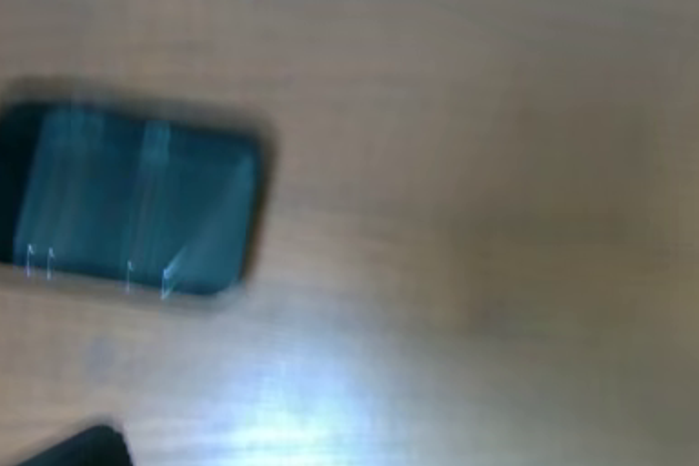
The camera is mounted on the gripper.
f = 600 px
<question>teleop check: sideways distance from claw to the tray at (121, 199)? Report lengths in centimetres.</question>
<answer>22.8cm to the left</answer>
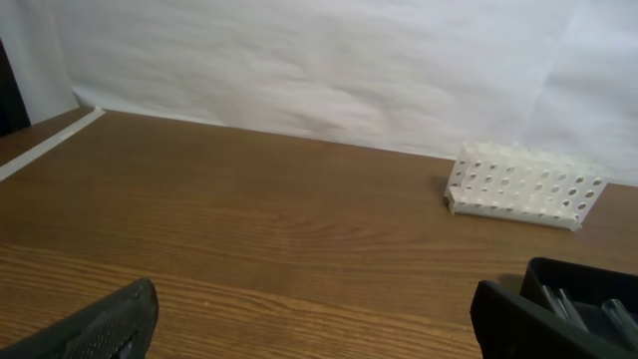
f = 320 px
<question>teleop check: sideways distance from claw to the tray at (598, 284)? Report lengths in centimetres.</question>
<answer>27.6cm to the right</answer>
